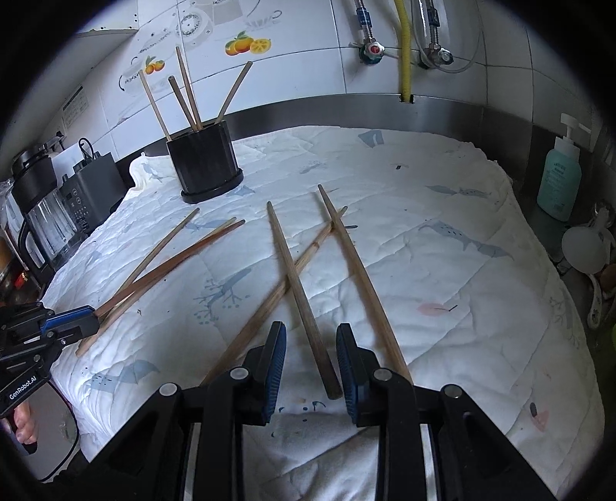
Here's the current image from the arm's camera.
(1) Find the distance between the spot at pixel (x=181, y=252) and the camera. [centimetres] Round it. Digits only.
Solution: 22
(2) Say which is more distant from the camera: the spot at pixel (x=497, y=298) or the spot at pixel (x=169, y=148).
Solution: spot at pixel (x=169, y=148)
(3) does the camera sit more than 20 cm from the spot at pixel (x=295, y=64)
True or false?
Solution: true
